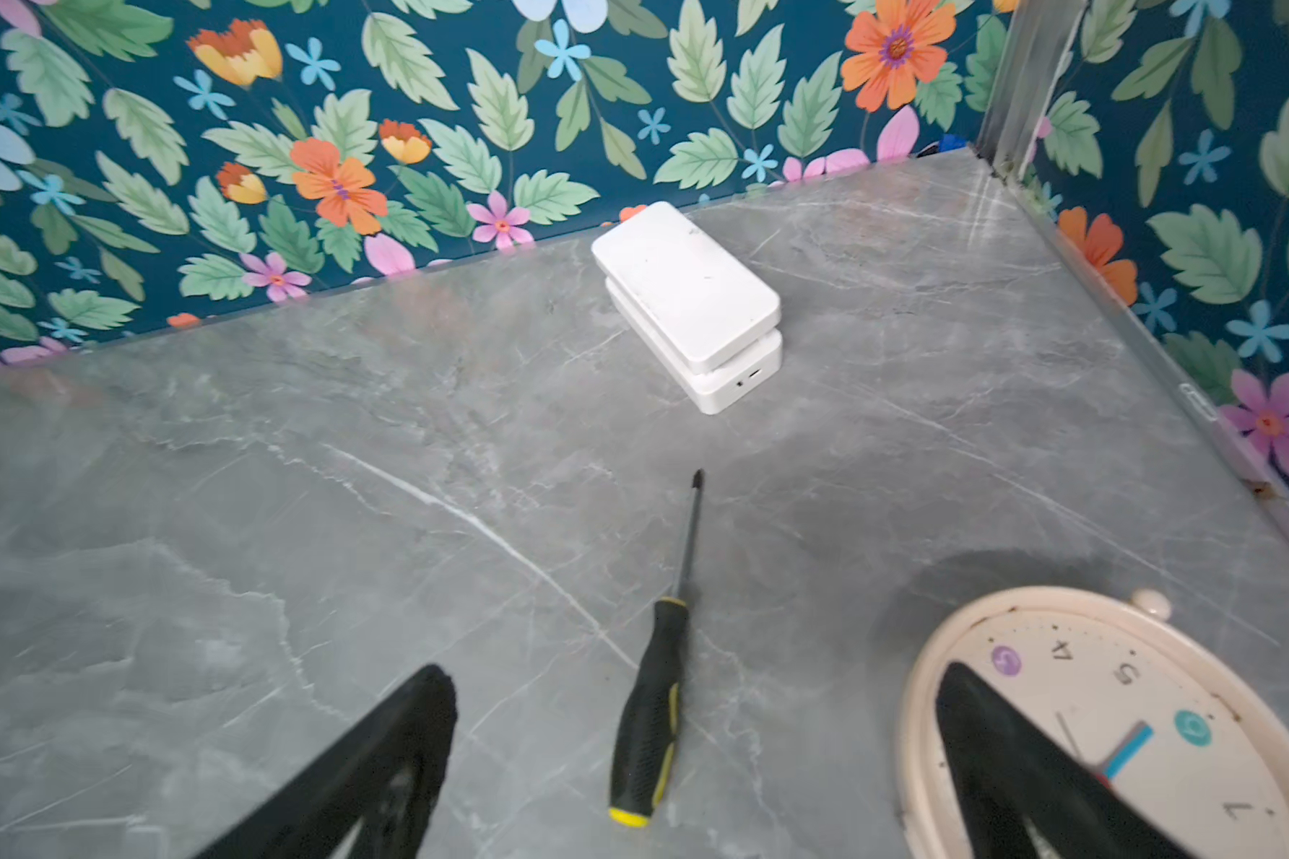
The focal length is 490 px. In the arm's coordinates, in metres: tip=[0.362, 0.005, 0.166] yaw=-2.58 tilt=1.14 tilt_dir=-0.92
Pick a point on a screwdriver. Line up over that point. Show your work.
Screwdriver: at (645, 746)
Spot straight below the gripper: (753, 758)
Error right in the image ≈ -0.042 m
Error up in the image ≈ 0.003 m
Image right, in the arm's axes = (cos(yaw), sin(yaw)) = (cos(-2.58), sin(-2.58)) = (-0.846, -0.533)
Image up, in the arm's axes = (-sin(yaw), cos(yaw)) = (0.533, -0.846)
Move = error right * image right + error up * image up = -0.042 * (-0.846, -0.533) + 0.003 * (0.533, -0.846) = (0.037, 0.020) m
Target = tip + move = (0.362, 0.005) + (0.037, 0.020) = (0.399, 0.025) m
Distance to move = sqrt(0.037^2 + 0.020^2) = 0.042 m
Already lined up (within 0.02 m)? 0.042 >= 0.02, so no
